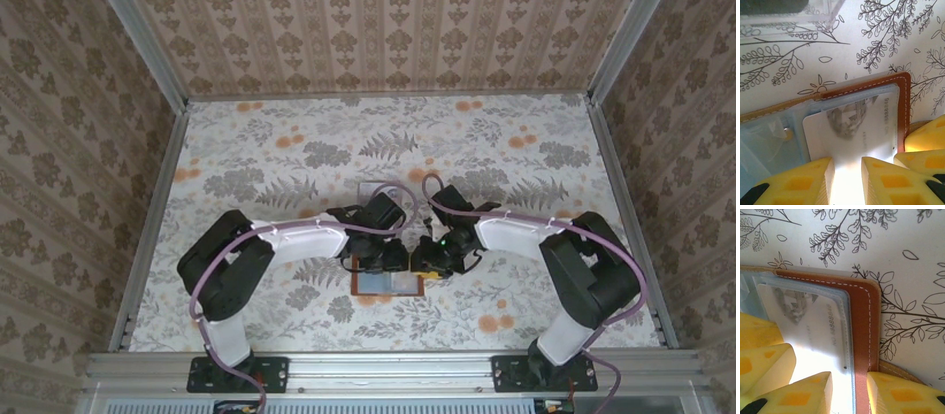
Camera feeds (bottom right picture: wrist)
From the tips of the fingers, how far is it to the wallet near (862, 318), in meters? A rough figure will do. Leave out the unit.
0.04
